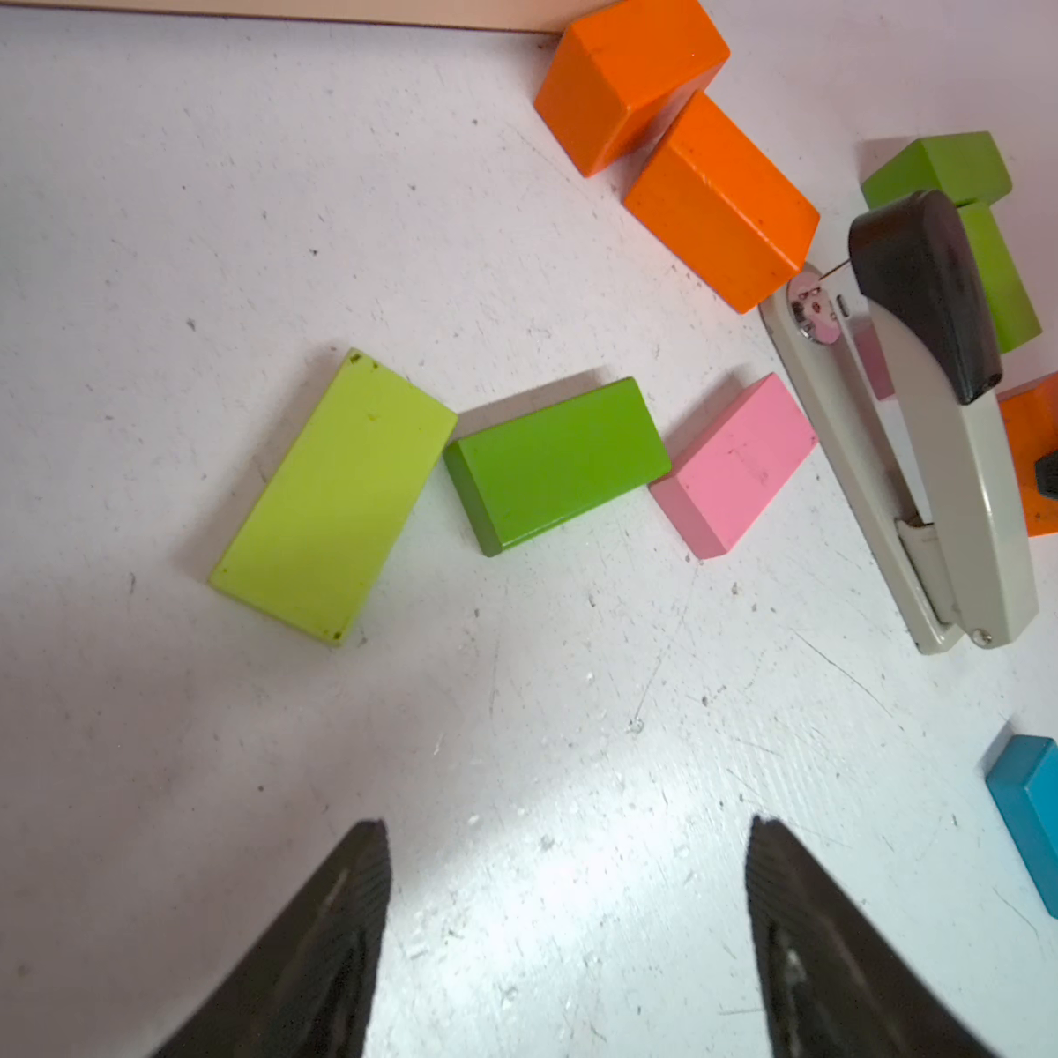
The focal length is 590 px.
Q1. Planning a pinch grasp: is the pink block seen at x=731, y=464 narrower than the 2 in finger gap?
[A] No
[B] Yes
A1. B

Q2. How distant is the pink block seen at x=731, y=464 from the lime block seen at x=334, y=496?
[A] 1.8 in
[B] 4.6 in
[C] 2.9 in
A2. B

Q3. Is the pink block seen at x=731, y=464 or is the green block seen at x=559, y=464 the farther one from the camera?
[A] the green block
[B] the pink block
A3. B

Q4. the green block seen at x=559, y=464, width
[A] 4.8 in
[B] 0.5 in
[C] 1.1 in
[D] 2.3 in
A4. C

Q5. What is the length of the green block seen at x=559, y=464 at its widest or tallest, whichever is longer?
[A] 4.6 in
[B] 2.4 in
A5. B

